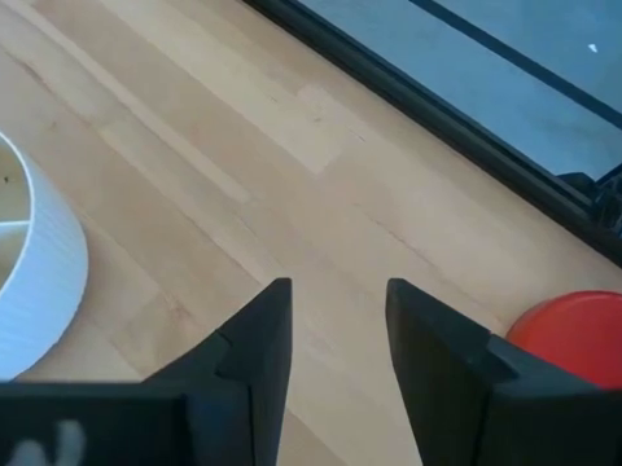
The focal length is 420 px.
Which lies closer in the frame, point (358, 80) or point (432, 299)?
point (432, 299)

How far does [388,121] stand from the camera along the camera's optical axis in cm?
37.0

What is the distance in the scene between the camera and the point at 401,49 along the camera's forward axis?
1.611 metres

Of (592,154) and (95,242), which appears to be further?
(592,154)

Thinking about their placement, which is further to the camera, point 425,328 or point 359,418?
point 359,418

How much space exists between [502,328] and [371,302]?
0.318ft

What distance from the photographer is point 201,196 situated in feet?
1.060

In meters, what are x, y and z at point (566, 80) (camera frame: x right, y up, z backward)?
(0.985, 0.587, -1.628)

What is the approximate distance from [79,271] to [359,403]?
0.649ft

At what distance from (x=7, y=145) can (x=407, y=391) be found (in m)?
0.242

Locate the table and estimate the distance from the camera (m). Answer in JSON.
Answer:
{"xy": [460, 259], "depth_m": 0.324}

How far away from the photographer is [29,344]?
226mm

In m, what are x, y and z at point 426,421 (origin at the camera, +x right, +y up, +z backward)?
(0.023, -0.037, -0.082)

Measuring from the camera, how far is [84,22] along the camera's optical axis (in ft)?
1.255

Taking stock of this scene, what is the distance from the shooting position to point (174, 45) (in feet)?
1.250

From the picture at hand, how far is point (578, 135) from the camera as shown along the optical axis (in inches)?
60.18

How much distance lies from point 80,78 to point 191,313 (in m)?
0.233

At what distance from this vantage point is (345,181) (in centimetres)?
34.1
